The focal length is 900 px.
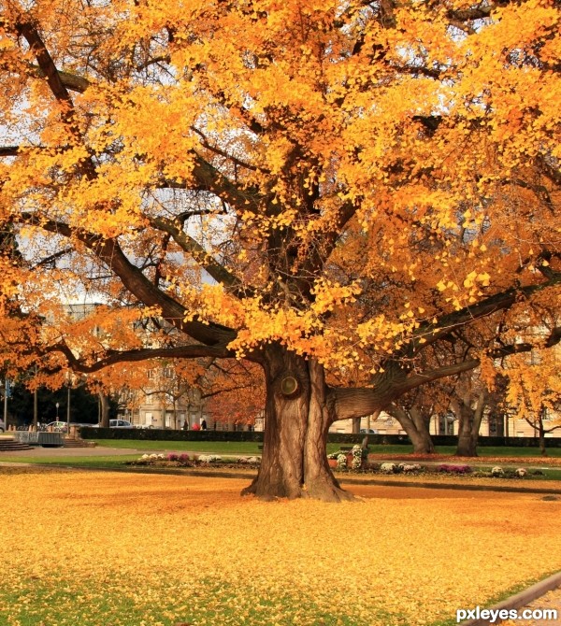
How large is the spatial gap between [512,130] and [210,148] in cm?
594

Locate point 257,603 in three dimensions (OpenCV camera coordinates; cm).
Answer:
(-20, 252, 780)

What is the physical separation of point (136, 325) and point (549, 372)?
11529 millimetres

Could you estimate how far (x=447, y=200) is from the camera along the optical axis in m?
13.1

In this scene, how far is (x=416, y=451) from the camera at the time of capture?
1706 inches

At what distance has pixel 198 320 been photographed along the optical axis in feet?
48.0

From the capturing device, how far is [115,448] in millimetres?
48594

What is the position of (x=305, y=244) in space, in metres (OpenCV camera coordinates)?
(0.45, -1.24, 16.14)

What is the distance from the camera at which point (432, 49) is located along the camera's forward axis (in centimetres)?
1414

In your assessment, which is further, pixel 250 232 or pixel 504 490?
pixel 504 490

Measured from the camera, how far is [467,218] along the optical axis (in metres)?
11.2

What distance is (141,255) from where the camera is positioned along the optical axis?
68.4 feet

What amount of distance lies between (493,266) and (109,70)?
342 inches

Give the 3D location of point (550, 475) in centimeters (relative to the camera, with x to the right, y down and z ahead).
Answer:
(863, 519, 2870)

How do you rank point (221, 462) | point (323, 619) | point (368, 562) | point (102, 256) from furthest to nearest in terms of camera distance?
point (221, 462) → point (102, 256) → point (368, 562) → point (323, 619)

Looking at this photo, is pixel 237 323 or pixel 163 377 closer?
pixel 237 323

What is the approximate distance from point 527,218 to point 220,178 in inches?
220

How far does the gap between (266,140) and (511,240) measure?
204 inches

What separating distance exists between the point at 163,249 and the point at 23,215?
412 cm

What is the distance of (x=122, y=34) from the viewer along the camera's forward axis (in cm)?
1616

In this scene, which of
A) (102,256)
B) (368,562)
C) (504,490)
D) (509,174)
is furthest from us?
(504,490)

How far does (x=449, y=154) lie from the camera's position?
47.1ft
